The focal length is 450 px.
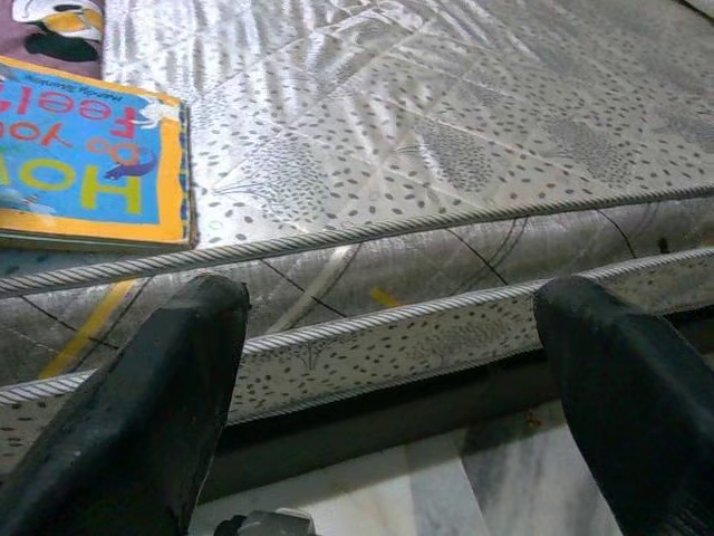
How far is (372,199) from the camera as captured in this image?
1.182 feet

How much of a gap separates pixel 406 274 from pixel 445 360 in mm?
145

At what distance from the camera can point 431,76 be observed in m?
0.500

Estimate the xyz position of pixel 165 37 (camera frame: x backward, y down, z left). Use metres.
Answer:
(-0.492, -0.244, 0.207)

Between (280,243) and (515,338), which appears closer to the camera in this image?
(280,243)

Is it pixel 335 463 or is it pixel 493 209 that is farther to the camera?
pixel 335 463

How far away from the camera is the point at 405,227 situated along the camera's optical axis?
344mm

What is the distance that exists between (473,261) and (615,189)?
16.3 centimetres

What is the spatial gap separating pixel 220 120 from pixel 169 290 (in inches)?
7.22

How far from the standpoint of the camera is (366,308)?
349 mm

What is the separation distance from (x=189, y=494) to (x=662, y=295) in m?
0.561

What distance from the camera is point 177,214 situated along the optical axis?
12.43 inches

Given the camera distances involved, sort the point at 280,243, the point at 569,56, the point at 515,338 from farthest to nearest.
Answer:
the point at 569,56 > the point at 515,338 > the point at 280,243

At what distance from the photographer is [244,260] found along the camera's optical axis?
309 mm

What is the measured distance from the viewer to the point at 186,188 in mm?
337

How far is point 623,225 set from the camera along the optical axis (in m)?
0.401

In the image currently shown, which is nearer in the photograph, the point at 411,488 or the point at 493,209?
the point at 493,209

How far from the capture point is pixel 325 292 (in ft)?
1.078

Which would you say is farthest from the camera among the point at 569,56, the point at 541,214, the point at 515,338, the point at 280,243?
the point at 569,56

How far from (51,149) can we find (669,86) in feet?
2.182

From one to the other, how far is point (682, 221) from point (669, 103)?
19.3 cm

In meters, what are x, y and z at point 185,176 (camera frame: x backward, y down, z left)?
(-0.345, -0.065, 0.130)

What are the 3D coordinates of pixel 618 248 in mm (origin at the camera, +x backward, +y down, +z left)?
(-413, -13, -238)
